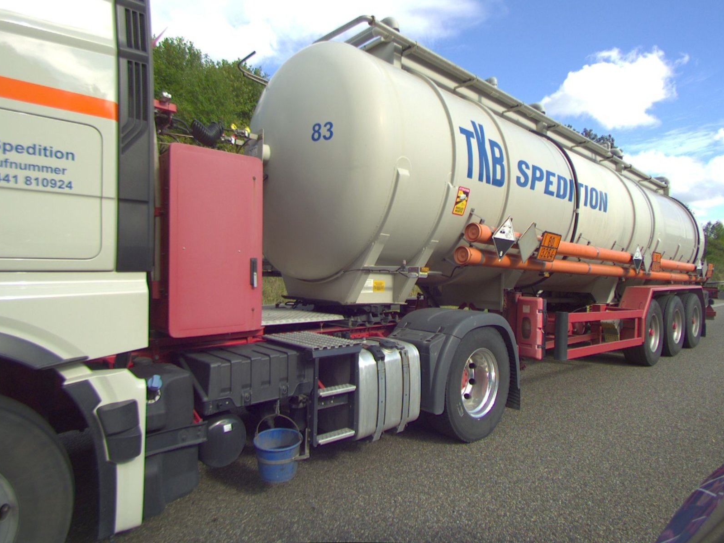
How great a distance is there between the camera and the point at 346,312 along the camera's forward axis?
4.08 meters

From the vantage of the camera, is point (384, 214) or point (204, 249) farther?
point (384, 214)

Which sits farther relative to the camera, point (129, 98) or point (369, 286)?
point (369, 286)

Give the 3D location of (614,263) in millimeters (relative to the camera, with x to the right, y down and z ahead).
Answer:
(3521, -105, 6368)

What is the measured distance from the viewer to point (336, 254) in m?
3.79

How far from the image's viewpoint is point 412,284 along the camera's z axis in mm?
4306

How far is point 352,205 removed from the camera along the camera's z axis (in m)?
3.54

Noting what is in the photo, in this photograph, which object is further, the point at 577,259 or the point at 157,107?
the point at 577,259

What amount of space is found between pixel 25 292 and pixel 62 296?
13 cm

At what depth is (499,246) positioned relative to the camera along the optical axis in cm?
426

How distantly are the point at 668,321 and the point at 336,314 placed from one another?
6.48 m

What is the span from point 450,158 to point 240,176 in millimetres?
1960

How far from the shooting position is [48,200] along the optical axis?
1827 millimetres

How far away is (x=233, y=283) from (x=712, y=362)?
26.7 feet

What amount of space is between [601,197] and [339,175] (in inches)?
170

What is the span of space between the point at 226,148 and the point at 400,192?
4.60 feet

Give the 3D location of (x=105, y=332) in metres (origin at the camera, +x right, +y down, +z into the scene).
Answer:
(-1.96, 0.45, 3.39)

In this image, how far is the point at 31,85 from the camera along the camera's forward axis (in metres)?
1.77

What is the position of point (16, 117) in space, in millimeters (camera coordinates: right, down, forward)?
(-1373, -589, 1744)

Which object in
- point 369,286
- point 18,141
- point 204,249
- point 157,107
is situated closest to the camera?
point 18,141

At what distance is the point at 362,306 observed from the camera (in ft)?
13.6

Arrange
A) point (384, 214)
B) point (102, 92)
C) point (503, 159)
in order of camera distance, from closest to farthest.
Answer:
point (102, 92), point (384, 214), point (503, 159)

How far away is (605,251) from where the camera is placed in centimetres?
588
